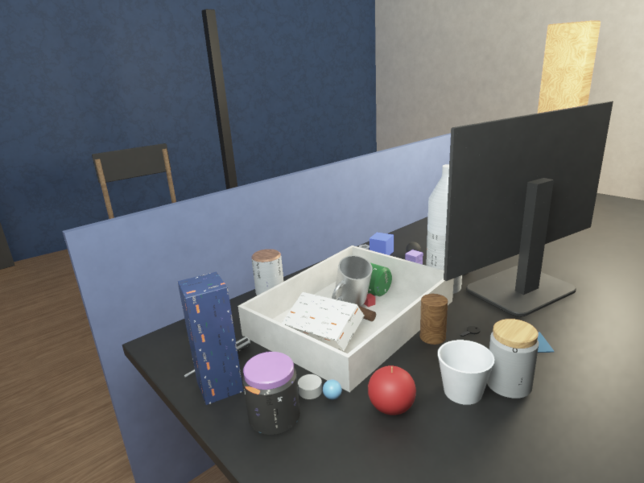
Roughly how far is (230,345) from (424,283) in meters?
0.531

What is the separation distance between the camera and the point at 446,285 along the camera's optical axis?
3.425ft

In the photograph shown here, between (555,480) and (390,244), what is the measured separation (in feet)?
2.629

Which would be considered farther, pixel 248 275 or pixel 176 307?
pixel 248 275

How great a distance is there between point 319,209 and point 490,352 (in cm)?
93.1

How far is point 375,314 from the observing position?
1.025 m

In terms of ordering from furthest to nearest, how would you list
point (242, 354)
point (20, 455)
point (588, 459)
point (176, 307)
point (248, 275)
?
point (20, 455)
point (248, 275)
point (176, 307)
point (242, 354)
point (588, 459)

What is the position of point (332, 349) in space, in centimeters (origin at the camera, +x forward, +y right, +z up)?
(81.3, 1.9, -19.3)

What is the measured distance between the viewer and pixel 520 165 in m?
0.971

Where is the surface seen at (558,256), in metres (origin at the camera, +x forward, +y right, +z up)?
(1.287, 0.667, -0.042)

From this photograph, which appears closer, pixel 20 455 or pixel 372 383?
pixel 372 383

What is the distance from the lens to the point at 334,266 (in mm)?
1197

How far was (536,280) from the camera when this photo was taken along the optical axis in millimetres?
1090

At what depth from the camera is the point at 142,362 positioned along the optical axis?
934 mm

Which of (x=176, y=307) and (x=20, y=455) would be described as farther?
(x=20, y=455)

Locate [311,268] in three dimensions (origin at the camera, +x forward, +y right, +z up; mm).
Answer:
(1130, -27, -67)

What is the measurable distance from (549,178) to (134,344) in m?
1.000

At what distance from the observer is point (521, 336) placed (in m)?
0.747

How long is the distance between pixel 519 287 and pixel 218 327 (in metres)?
0.720

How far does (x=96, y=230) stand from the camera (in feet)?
3.690

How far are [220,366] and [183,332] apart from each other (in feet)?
0.899

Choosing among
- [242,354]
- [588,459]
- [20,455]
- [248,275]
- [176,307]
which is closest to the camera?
[588,459]

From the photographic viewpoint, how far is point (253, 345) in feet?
3.174
